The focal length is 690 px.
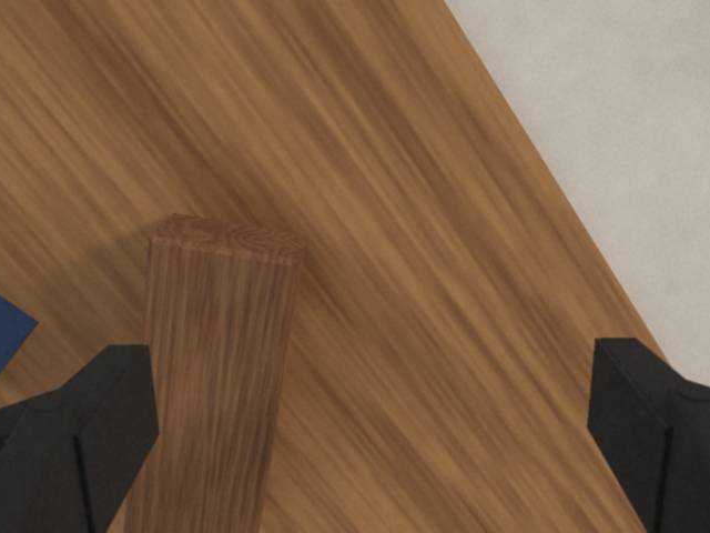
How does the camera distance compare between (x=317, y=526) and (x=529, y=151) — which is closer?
(x=529, y=151)

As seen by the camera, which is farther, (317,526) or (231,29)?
(317,526)

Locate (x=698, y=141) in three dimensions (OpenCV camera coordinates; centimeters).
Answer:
(9.0, -3.3, 18.0)

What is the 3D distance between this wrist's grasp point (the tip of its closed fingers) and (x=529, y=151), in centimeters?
8.3

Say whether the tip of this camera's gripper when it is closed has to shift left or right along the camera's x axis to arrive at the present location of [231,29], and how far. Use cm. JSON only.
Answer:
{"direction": "left", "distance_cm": 3.4}

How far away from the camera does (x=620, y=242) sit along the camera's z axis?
7.42 inches

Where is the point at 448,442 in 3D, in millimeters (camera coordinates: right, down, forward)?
(28, 52, 205)

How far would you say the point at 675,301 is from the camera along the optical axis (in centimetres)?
19.4

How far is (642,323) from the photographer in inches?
7.62

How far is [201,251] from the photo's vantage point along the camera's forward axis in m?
0.162

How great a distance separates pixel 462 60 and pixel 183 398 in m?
0.109

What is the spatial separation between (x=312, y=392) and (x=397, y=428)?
0.027 meters

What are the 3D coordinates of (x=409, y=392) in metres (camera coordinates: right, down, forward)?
(0.016, 0.036, 0.200)

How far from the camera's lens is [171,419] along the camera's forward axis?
0.175 metres

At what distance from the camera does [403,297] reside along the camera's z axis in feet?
0.628

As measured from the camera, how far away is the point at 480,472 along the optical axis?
0.208m

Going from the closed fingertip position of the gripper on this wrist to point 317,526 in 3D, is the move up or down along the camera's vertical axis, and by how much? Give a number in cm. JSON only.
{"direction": "down", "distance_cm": 5.8}

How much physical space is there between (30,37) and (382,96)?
0.087 metres

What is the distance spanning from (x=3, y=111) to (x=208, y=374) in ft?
0.276

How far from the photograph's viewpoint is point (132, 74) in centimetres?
17.4

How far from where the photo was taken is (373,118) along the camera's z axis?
0.580 ft

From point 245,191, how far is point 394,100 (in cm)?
4.5

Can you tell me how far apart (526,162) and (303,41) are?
65 millimetres
